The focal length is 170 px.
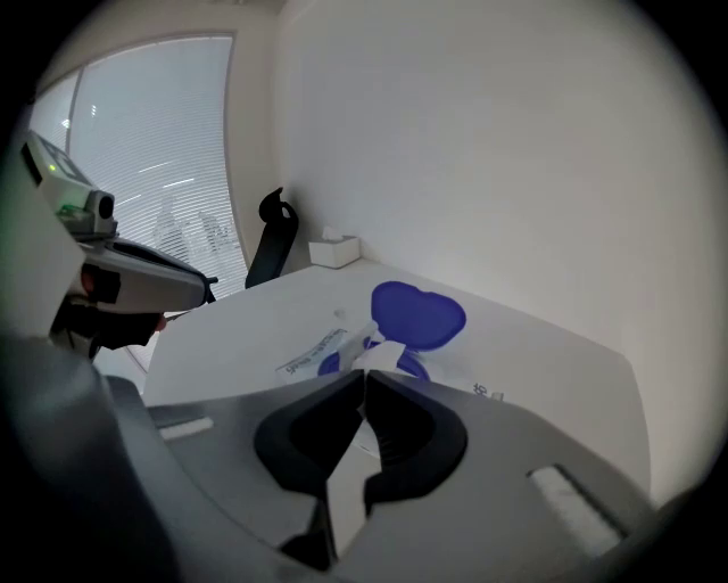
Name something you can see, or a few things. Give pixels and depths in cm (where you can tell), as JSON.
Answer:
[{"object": "white wipe", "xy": [383, 352]}, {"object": "lid", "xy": [419, 314], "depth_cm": 19.0}, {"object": "pack", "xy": [311, 358]}]

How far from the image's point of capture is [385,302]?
20.3 centimetres

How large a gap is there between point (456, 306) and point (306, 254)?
82.3cm

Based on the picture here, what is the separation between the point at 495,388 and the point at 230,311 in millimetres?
470

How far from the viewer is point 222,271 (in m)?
0.918

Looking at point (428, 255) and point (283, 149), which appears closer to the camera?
point (428, 255)

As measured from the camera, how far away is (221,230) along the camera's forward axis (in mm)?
834

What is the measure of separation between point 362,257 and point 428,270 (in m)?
0.232

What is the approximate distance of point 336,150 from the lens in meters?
0.454

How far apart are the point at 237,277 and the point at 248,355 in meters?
1.051

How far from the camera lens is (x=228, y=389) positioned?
0.160 meters

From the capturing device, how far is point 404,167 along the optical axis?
1.101 feet

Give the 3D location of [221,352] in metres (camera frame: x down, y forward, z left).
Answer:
(0.100, 0.210, 0.228)

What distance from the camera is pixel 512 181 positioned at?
204 mm

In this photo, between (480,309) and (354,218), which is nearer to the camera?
(480,309)

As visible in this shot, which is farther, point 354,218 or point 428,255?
point 354,218

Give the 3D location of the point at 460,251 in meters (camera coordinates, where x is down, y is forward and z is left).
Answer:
(-0.076, 0.324, -0.190)

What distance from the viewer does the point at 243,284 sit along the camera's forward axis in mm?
1018
